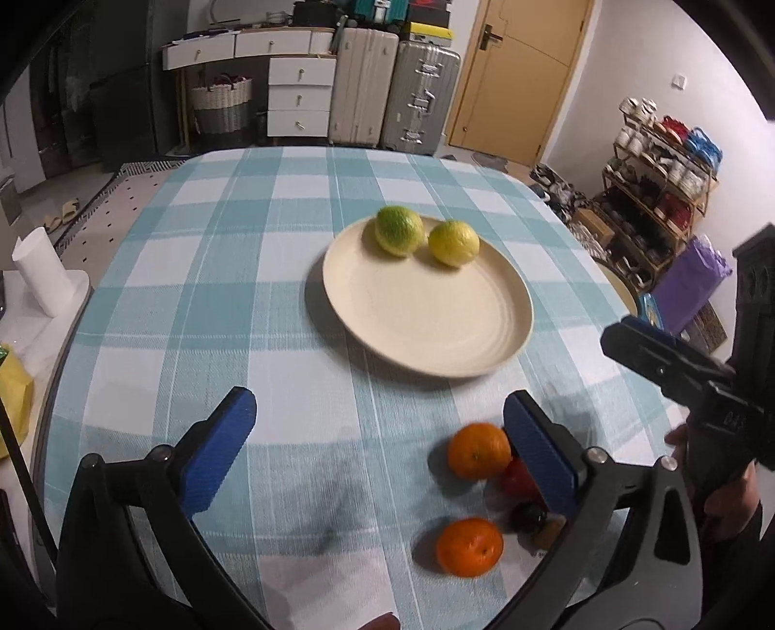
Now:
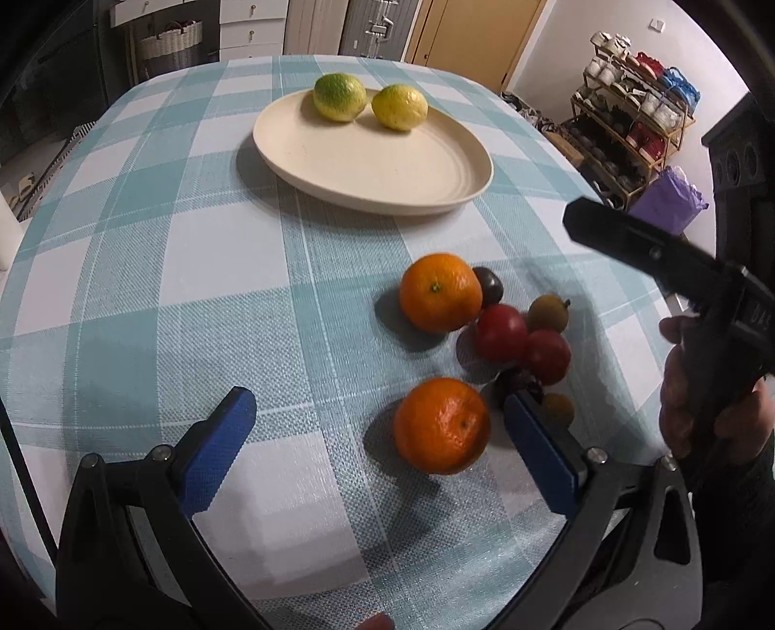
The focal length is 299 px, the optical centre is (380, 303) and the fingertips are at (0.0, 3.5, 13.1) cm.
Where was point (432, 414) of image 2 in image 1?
[464, 545]
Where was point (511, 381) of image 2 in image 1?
[523, 514]
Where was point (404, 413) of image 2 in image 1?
[445, 543]
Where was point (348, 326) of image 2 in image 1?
[406, 473]
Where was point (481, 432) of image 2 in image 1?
[496, 555]
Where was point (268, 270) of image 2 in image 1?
[343, 424]
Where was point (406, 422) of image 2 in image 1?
[445, 546]
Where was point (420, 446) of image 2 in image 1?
[454, 563]
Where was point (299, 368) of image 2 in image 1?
[368, 503]
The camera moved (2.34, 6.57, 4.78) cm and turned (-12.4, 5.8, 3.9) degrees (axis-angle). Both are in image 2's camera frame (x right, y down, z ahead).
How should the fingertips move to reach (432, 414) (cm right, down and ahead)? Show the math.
Same point in image 1: (464, 545)
Lens distortion: too large to triangulate
Depth by eye ≈ 11.7 cm
Right of the camera ≈ 2.2 cm
Down from the camera ≈ 4.6 cm
From the fingertips = (right, down, depth) - fingertips = (2.2, 4.6, 11.7) - (0.0, 3.5, 13.1) = (2.2, 1.1, -1.4) cm
Between the fingers? maybe
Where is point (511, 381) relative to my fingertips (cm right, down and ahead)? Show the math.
Same point in image 1: (523, 514)
Lens distortion: too large to triangulate
Depth by eye ≈ 15.3 cm
Right of the camera ≈ 7.4 cm
Down from the camera ≈ 4.4 cm
From the fingertips = (right, down, depth) - fingertips = (7.4, 4.4, 15.3) - (0.0, 3.5, 13.1) = (7.4, 0.9, 2.2) cm
Between the fingers? no
